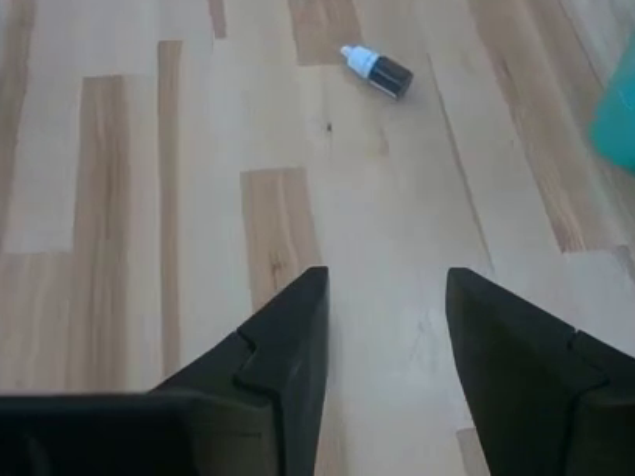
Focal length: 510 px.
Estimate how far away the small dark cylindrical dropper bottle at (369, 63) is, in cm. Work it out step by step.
Actual size ≈ 4.8 cm
Edges: (344, 47), (407, 88)
Size in pixels = √((407 − 344)² + (88 − 47)²) = 75 px
Depth = focal length × actual size ÷ size in pixels = 510 × 4.8 ÷ 75 = 32.6 cm
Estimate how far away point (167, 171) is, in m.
0.283
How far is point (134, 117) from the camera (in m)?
0.296
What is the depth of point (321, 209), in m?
0.285
